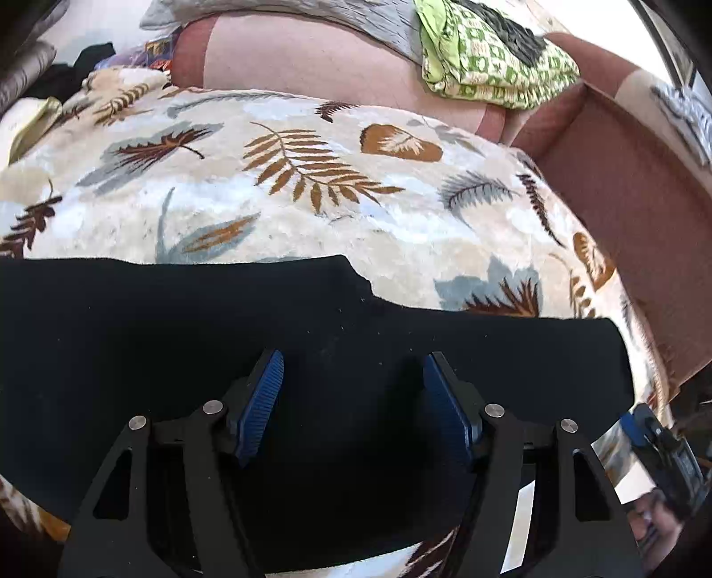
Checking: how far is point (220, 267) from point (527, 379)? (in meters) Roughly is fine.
about 0.20 m
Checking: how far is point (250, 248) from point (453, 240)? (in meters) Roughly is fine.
about 0.17 m
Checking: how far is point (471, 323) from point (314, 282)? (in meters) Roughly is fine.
about 0.10 m
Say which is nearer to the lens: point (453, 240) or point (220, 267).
point (220, 267)
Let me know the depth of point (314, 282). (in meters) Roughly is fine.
about 0.15 m
